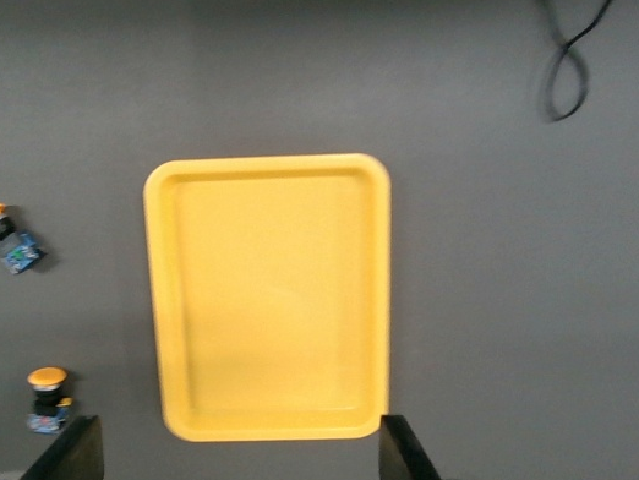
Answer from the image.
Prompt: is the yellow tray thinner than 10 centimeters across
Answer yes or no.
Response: no

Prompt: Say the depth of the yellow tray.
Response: 55.5 centimeters

